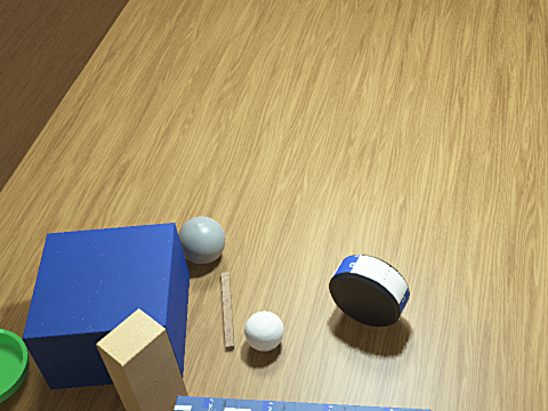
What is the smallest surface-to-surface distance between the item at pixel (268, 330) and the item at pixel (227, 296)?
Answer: about 17 millimetres
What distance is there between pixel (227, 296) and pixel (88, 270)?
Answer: about 162 millimetres
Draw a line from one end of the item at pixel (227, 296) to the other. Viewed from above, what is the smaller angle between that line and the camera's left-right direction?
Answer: about 85 degrees
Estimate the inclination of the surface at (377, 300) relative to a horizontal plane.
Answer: about 90 degrees
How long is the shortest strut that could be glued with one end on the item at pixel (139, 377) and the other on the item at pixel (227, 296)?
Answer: about 70 millimetres
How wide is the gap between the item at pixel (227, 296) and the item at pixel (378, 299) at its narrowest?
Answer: about 115 millimetres
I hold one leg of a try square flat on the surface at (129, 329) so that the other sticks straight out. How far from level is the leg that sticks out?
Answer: about 90 degrees
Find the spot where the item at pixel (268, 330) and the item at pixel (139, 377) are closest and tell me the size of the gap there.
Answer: about 84 millimetres
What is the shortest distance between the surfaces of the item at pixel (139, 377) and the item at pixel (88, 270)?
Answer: about 5 millimetres
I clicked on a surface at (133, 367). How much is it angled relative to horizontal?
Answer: about 89 degrees
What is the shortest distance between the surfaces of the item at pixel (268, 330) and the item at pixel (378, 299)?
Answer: about 61 millimetres
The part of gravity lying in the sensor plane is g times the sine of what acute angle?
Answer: about 44 degrees
